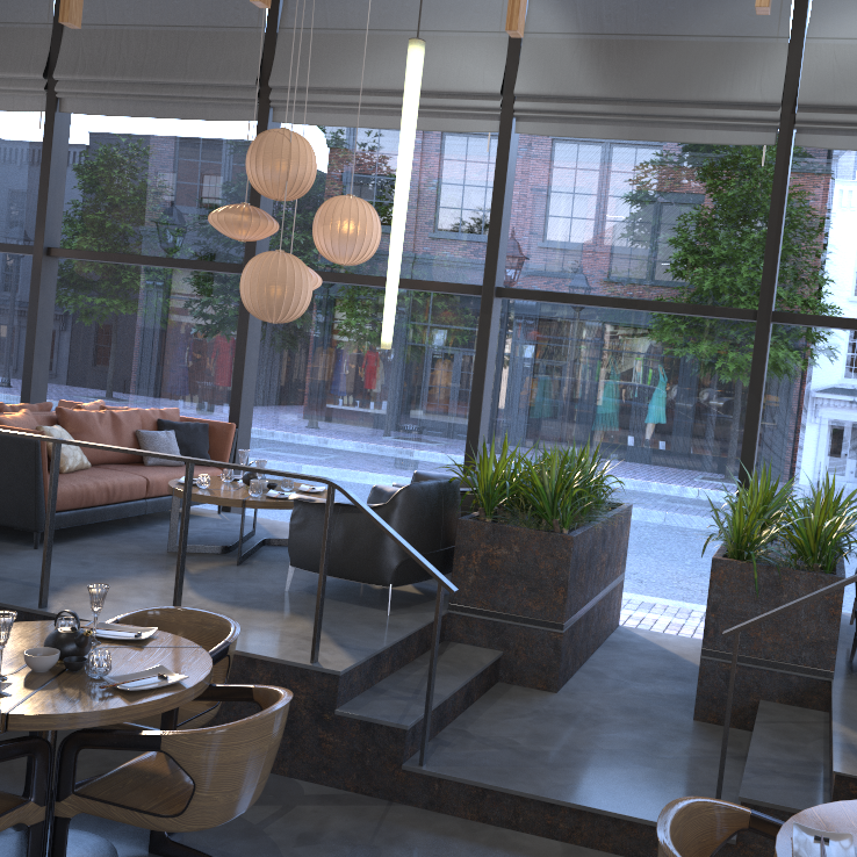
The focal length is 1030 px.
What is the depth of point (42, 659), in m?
3.598
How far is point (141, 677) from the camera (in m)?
3.576
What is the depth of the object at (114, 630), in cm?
412.5
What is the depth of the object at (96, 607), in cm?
398.8
